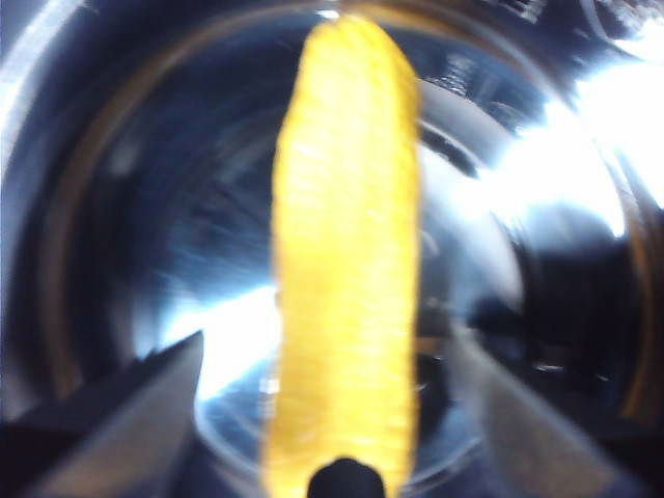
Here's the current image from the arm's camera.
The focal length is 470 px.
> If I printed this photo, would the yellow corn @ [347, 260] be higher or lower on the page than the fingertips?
higher
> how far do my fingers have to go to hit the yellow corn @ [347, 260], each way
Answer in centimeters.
right: 0.2 cm, up: 2.3 cm and forward: 0.2 cm
